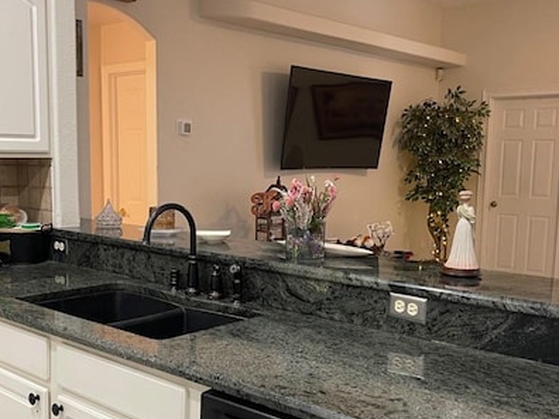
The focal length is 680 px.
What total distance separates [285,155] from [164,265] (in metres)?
3.15

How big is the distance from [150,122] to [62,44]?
5.71 ft

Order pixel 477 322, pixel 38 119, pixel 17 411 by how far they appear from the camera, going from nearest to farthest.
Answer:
pixel 477 322
pixel 17 411
pixel 38 119

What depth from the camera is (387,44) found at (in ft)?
20.1

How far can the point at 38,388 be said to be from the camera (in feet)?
6.71

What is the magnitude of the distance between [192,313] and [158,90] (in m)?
2.76

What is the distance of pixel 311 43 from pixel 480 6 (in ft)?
7.65

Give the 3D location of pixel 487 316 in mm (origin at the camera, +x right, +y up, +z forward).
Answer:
(536, -277, 1755)

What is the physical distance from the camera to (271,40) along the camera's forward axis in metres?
5.54

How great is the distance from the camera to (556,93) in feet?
22.0

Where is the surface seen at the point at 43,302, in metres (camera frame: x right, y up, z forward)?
(-0.85, -0.33, 2.40)

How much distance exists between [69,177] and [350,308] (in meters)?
1.69

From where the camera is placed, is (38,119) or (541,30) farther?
(541,30)

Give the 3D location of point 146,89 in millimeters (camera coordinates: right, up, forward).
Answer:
(-965, 864, 4916)

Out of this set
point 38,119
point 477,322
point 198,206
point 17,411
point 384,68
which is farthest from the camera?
point 384,68

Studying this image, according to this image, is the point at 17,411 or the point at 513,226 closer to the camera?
the point at 17,411

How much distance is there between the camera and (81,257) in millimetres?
2985

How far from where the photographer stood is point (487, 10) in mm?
7124

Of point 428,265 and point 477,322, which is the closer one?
point 477,322

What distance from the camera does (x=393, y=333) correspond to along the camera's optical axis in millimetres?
1928

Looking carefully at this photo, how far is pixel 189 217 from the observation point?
231 centimetres

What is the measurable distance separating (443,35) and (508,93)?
995mm

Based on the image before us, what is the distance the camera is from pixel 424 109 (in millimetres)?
6916
